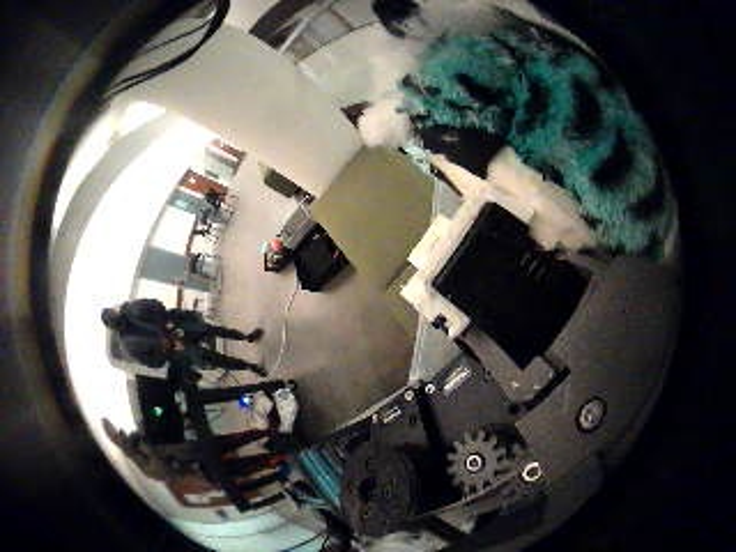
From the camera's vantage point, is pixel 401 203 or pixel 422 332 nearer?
pixel 422 332

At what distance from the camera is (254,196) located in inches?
123.91

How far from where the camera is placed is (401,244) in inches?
20.96

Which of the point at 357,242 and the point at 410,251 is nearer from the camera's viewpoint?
the point at 410,251

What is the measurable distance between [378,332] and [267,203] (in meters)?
2.70

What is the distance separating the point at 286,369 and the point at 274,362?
20.3 cm

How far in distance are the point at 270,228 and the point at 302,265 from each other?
1.25 metres

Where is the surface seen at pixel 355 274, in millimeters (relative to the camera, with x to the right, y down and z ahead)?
(-69, 25, 1196)

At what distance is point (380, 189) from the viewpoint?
0.62 m

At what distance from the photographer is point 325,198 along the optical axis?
80.1 centimetres

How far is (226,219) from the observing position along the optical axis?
13.786 ft

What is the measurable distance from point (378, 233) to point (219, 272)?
4.74 m

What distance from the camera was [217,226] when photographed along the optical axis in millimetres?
4180

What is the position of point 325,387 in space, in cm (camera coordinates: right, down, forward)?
(-29.7, 86.7, 112.3)

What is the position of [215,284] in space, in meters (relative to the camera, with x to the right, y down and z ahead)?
(-3.947, 0.338, 3.638)

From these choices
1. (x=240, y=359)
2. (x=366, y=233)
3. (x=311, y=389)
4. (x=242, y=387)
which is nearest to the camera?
(x=366, y=233)

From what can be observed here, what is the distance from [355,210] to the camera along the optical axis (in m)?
0.67

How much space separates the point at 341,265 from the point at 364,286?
0.23m

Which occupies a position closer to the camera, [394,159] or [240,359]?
[394,159]

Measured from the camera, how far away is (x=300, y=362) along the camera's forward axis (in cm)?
130.4

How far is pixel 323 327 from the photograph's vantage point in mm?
1247

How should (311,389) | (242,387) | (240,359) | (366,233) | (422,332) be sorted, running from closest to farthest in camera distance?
(422,332) < (366,233) < (242,387) < (311,389) < (240,359)

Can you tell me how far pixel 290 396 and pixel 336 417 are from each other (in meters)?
0.37
